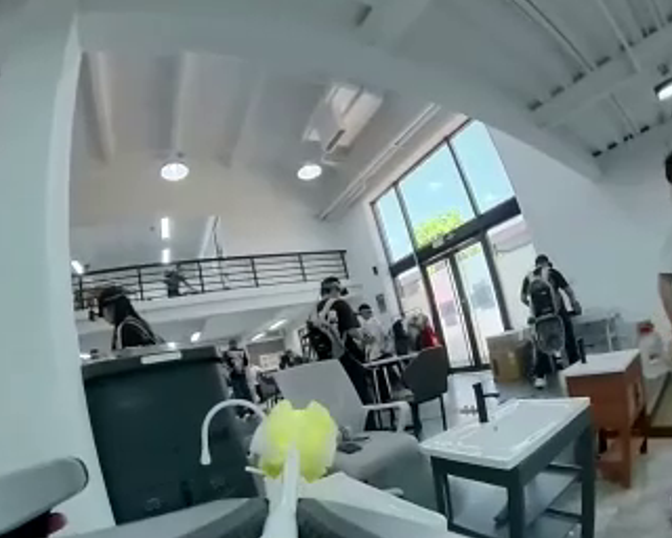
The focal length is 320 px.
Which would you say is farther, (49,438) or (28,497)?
(49,438)

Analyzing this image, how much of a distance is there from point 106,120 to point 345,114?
417.7 cm

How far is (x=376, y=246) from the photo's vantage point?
720.2 centimetres

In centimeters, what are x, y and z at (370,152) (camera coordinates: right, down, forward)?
(70.5, -231.7, 641.0)

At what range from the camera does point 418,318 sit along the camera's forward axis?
5980 mm

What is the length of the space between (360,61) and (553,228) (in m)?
3.889

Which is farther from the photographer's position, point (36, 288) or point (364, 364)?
point (364, 364)

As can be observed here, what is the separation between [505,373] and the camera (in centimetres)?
432.7

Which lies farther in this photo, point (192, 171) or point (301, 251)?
point (301, 251)

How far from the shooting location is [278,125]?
5934mm

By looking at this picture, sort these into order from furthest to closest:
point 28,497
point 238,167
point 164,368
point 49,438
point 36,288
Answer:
point 238,167 → point 164,368 → point 36,288 → point 49,438 → point 28,497

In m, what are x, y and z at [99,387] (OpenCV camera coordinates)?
(-0.706, 0.328, 0.738)

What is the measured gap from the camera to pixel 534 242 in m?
4.434

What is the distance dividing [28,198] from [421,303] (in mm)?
6441

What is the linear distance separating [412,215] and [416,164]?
994 millimetres

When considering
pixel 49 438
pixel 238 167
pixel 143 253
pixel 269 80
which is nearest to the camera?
pixel 49 438

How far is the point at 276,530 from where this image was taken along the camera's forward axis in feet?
0.250

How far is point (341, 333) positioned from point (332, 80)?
4525 millimetres

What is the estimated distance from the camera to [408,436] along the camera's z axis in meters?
1.370

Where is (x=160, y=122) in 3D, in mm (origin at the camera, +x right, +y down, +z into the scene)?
(-3093, -2850, 5289)

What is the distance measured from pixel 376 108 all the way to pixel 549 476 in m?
6.104

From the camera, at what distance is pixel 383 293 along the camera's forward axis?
23.031 feet

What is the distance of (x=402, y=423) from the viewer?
1482 millimetres
